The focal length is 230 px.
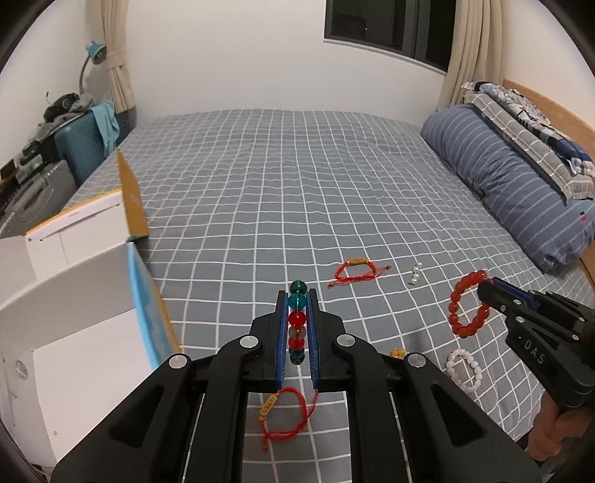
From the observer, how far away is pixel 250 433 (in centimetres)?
18.1

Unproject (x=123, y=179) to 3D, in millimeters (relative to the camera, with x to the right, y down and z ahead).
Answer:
(-223, -84, 225)

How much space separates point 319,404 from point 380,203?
0.473 m

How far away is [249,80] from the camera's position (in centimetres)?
84.1

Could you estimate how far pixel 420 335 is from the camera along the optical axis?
0.901 feet

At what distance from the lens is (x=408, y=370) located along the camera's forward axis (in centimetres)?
6.1

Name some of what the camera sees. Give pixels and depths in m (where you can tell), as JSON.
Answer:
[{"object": "box", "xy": [74, 260]}, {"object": "bed", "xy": [298, 178], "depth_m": 0.590}, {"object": "mixed bracelet", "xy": [298, 323]}, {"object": "cord bracelet", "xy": [357, 269]}]

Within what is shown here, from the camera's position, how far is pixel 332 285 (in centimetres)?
33.5

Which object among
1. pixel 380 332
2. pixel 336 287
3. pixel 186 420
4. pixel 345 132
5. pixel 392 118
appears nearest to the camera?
pixel 186 420

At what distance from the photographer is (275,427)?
7.46 inches

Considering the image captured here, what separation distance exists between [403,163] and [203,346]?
2.748 feet

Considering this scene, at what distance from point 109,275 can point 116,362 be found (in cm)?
12.2

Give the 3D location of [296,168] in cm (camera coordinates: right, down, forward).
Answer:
(0.1, -21.7, 63.1)

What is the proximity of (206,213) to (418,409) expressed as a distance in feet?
1.587

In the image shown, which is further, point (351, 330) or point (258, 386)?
point (351, 330)

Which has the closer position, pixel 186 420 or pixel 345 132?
pixel 186 420

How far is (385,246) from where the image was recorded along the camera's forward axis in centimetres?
41.4

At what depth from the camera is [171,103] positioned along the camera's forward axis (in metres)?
0.849
